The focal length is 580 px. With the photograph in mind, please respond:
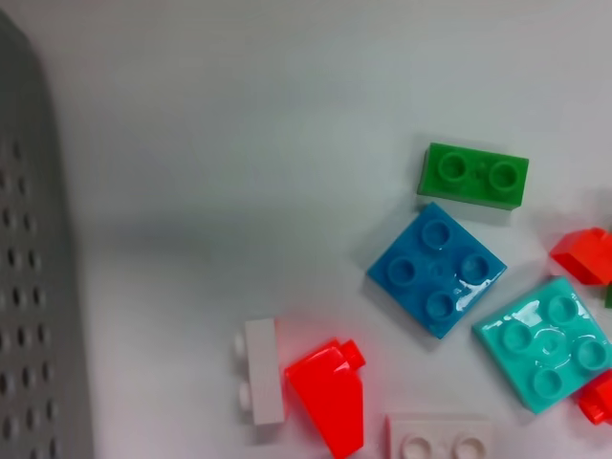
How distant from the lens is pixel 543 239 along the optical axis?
7.45 inches

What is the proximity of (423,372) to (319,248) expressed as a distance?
2.04 inches

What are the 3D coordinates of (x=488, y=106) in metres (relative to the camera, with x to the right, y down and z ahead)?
(0.062, -0.042, 0.193)

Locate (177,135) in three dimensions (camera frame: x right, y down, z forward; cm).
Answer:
(-4.1, -3.3, 19.7)

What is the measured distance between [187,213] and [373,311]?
6.9cm

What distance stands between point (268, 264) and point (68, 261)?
6.2cm

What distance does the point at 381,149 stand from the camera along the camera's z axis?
0.194 meters

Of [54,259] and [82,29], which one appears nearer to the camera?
[54,259]

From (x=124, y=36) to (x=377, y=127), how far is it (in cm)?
9.2

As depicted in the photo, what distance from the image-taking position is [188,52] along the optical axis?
0.200m

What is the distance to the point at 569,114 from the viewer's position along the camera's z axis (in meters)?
0.192

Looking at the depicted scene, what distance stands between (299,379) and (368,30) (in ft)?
0.383

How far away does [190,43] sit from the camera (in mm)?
200

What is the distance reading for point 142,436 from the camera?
19.0 cm

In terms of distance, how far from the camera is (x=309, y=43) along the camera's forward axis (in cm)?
19.8

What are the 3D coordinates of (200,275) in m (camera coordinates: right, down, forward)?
(-0.033, 0.014, 0.193)

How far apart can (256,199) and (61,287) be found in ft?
0.215

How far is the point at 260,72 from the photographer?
198 millimetres

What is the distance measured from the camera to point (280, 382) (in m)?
0.176
